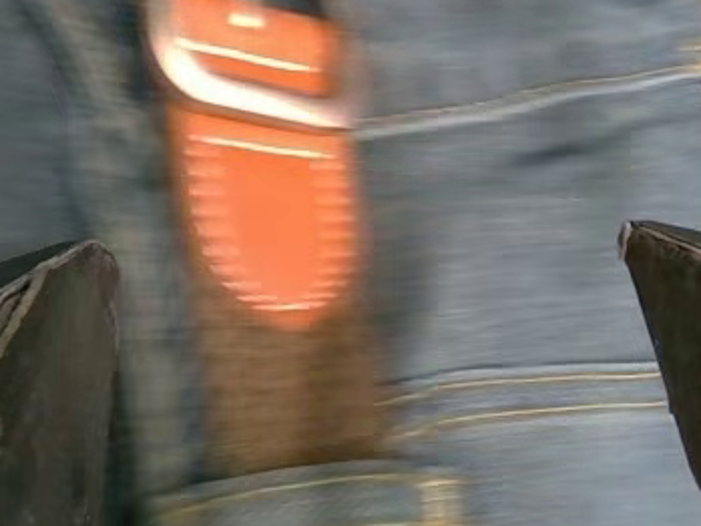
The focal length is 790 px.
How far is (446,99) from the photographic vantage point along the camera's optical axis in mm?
163

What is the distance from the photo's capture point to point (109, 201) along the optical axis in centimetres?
12.0

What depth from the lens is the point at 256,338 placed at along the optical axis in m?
0.118

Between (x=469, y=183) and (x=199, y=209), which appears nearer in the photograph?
(x=199, y=209)

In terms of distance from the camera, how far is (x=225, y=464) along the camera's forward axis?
11.2 centimetres

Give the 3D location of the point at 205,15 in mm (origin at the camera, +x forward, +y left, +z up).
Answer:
(122, 23, 40)

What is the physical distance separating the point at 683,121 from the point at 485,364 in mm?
90

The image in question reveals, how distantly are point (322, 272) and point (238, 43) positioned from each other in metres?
0.039

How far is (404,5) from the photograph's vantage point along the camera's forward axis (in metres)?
0.163

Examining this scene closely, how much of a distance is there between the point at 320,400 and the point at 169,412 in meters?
0.023

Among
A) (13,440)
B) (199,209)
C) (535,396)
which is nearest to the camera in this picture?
(13,440)

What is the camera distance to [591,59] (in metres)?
0.186

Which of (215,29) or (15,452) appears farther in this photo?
(215,29)

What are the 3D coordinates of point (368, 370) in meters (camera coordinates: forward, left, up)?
(0.129, -0.003, -0.017)

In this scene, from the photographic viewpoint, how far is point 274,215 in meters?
0.123

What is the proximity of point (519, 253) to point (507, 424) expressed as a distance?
0.115 ft

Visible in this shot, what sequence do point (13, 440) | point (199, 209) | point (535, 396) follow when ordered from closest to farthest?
1. point (13, 440)
2. point (199, 209)
3. point (535, 396)

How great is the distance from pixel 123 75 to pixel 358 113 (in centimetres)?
4.5

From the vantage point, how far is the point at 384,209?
149mm

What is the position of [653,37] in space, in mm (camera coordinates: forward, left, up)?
(198, -76, 57)

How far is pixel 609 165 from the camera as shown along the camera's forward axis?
0.184 m

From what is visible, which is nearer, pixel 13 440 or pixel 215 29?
pixel 13 440

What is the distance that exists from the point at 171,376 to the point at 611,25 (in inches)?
5.53
